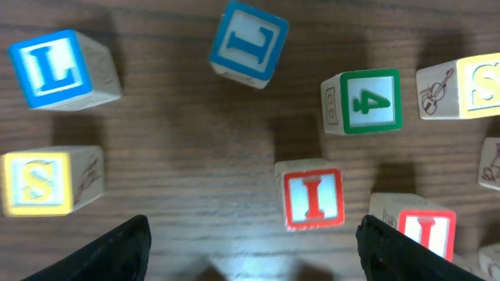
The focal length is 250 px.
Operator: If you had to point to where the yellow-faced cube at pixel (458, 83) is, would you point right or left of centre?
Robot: right
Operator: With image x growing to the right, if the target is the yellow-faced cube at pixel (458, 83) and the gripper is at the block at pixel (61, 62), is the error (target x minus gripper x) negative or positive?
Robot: positive
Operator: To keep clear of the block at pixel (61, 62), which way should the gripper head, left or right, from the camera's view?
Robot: right
